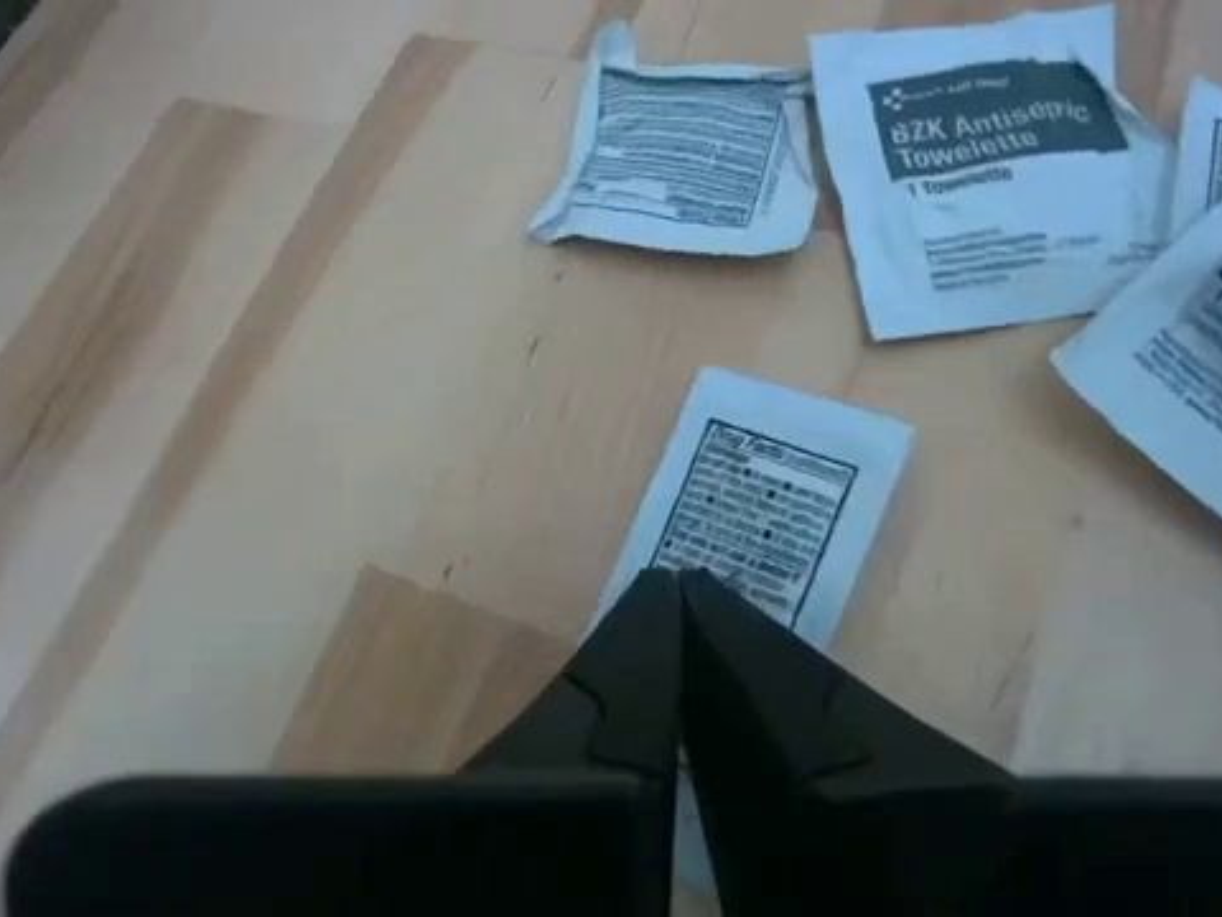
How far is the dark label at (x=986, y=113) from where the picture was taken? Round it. I'd say 0.13 m.
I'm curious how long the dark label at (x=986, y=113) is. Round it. About 0.03 m, I think.
